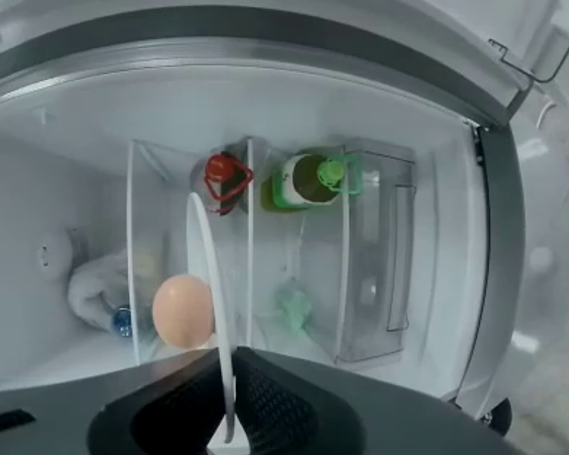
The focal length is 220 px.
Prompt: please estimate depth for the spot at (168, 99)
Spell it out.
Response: twenty-two centimetres

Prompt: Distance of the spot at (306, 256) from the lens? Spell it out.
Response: fifty-six centimetres

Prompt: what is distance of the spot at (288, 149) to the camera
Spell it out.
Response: thirty-nine centimetres

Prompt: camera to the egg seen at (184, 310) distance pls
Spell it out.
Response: eleven centimetres

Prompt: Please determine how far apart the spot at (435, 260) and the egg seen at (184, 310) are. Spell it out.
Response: forty centimetres

